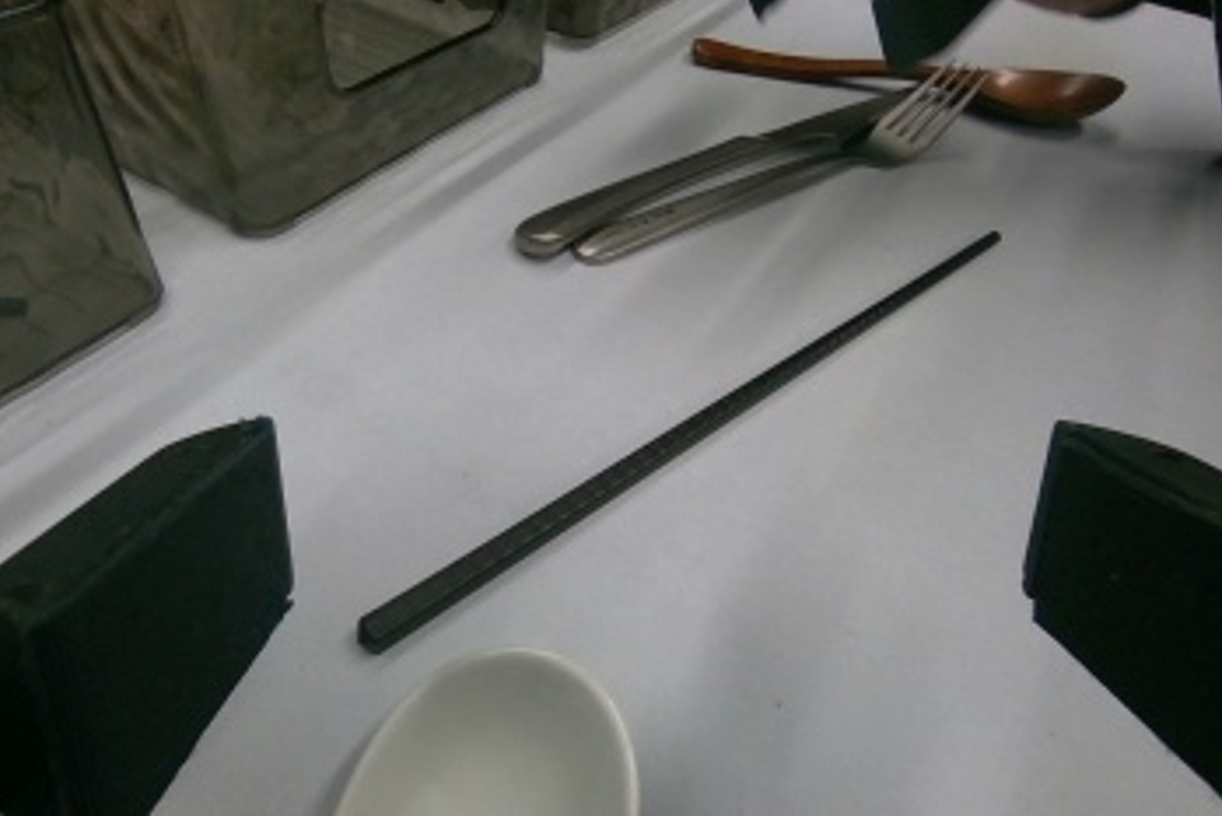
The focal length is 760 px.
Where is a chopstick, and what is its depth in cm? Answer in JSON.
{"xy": [670, 439], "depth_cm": 18.2}
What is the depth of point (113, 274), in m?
0.18
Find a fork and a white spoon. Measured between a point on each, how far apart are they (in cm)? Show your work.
Fork: pixel (922, 120), depth ~ 30.8 cm
White spoon: pixel (495, 747), depth ~ 13.0 cm
Difference across the image ~ 23.1 cm
Depth difference = 30.8 - 13.0 = 17.8 cm
Straight-line distance = sqrt(difference across the image**2 + depth difference**2) = sqrt(23.1**2 + 17.8**2) = 29.2 cm
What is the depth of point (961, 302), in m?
0.23
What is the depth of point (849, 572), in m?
0.16
